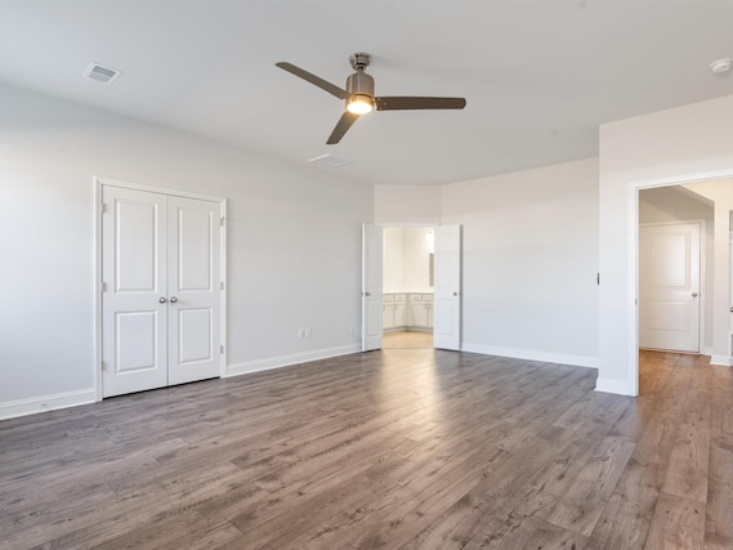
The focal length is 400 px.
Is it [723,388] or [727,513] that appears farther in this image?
[723,388]

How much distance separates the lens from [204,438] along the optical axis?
9.85ft

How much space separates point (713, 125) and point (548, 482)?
360 cm

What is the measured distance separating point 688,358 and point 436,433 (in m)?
5.30

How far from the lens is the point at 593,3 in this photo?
2.38m

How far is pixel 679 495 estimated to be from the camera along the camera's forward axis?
224 centimetres

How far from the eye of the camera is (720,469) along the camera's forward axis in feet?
8.35

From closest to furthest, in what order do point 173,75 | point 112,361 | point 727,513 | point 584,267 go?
point 727,513 < point 173,75 < point 112,361 < point 584,267

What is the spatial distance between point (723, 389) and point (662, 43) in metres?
3.74

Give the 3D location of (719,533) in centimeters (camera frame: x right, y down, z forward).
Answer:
(167, 123, 191)

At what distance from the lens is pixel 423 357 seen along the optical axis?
621 cm

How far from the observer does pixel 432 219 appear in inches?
277

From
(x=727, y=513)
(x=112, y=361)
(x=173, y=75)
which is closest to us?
(x=727, y=513)

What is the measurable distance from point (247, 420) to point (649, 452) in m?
3.04

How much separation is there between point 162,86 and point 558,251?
17.3ft

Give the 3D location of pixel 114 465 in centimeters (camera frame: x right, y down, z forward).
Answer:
(-164, 124, 256)

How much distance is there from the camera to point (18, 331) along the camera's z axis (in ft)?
11.2

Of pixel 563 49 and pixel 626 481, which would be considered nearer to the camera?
pixel 626 481

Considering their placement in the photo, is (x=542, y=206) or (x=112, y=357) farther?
(x=542, y=206)

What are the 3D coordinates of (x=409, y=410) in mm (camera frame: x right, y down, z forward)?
(391, 1250, 3676)

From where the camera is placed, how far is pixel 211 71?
3160 mm

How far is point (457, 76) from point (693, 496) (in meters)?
3.19

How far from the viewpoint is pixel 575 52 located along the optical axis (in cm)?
289
